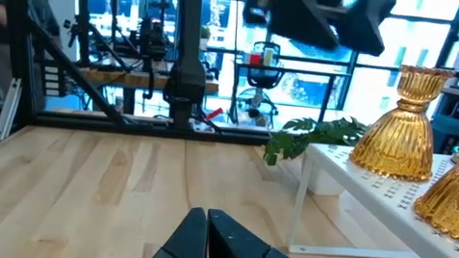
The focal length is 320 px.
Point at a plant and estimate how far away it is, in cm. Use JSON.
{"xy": [342, 131], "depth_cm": 48.8}
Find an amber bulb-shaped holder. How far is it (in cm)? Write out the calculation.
Location: (393, 150)
Opposite edges: (388, 175), (412, 66)
Span in pixels = √((412 - 388)² + (175 - 66)²) = 112 px
True span ≈ 9.3 cm
Depth = focal length · true span / span in pixels = 320 · 9.3 / 112 = 26.6 cm
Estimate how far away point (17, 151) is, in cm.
59.8
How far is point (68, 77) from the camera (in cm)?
74.1
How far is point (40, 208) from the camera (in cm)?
42.5
